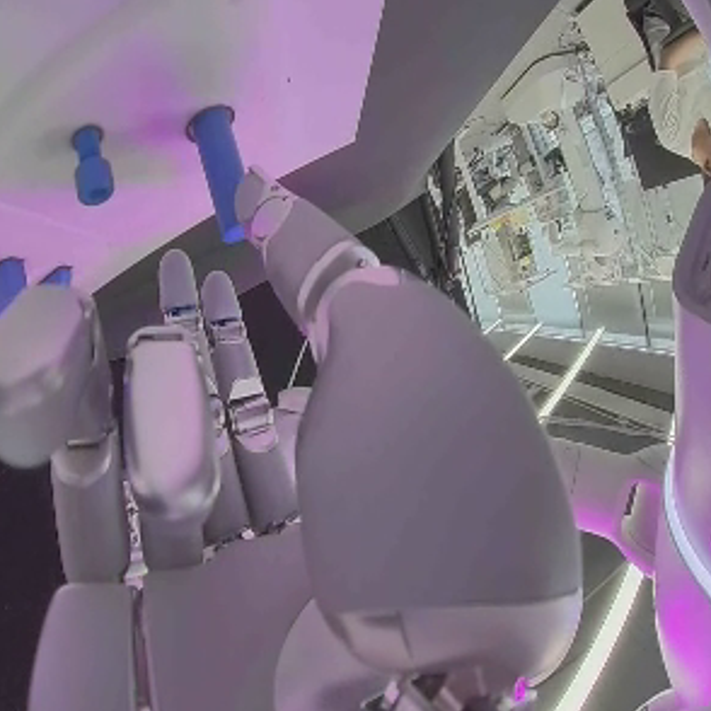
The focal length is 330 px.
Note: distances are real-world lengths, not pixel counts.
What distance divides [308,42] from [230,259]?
0.915 feet

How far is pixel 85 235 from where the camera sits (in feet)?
0.43

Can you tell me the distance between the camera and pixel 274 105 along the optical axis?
0.14 metres

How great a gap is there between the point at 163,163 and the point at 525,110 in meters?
2.89

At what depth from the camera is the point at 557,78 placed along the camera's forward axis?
5.962 ft

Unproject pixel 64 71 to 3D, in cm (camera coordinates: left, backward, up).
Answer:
(8.0, -5.3, 6.4)

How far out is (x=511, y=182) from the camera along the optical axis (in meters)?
3.27

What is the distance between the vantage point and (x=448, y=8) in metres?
0.13

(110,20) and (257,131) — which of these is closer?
(110,20)

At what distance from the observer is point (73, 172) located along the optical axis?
9.0 cm

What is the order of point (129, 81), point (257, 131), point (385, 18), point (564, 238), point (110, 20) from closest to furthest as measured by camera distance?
point (110, 20), point (129, 81), point (385, 18), point (257, 131), point (564, 238)

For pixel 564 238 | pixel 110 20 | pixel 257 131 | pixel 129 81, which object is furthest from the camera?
pixel 564 238

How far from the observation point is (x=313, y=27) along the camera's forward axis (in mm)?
102

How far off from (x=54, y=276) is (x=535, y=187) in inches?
152.61

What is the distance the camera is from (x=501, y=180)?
3314 mm

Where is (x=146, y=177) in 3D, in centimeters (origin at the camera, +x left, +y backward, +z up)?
(9.8, -12.5, 6.8)

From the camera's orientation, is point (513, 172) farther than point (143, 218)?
Yes

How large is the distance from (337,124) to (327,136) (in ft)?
0.04

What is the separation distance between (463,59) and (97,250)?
0.846 feet

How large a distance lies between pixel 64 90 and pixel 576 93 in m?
2.90

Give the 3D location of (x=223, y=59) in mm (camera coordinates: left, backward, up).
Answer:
(45, -92, 86)

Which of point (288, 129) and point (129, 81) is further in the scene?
point (288, 129)

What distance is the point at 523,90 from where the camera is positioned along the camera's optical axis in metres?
2.05
